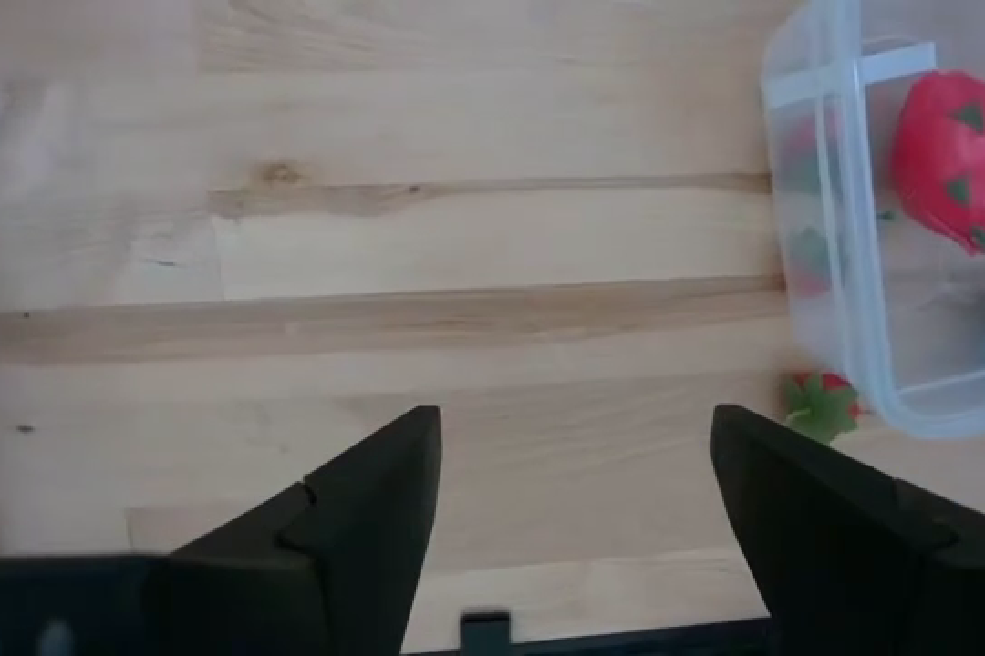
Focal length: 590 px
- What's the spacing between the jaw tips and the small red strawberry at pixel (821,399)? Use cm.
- About 20.2 cm straight-line.
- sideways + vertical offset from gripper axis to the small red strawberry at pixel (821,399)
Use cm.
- You'd move 12.3 cm to the right and 6.5 cm down.
